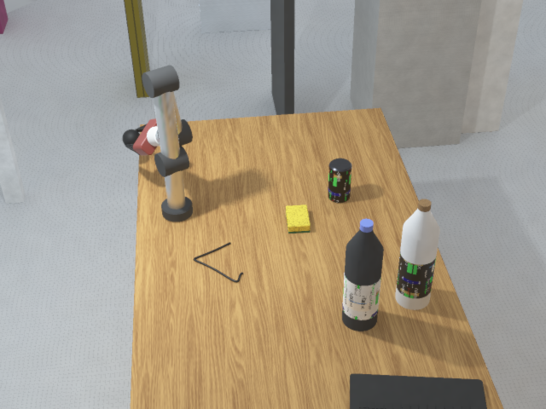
How far from the camera would you say the bottle at 417,258 is? [feet]
6.4
Looking at this photo, would you say the spot at pixel 281,60 is nearer to the camera than the sponge at 298,219?
no
How far does the camera sit from the spot at pixel 409,230? [feet]
6.3
Let me know the depth of the can at 339,180. [feet]
7.7
Let me know the depth of the spot at pixel 373,150. [feet]
8.6
